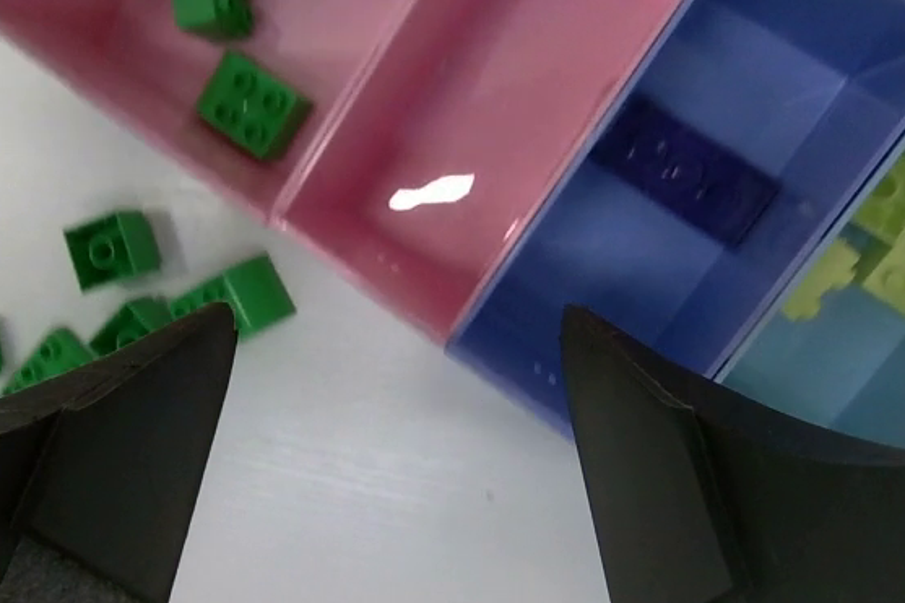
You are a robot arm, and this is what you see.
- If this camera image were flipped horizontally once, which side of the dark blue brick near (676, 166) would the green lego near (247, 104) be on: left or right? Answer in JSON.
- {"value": "right"}
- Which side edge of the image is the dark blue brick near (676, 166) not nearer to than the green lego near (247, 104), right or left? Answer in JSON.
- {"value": "left"}
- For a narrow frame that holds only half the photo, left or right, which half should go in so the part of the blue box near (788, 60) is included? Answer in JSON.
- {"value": "right"}
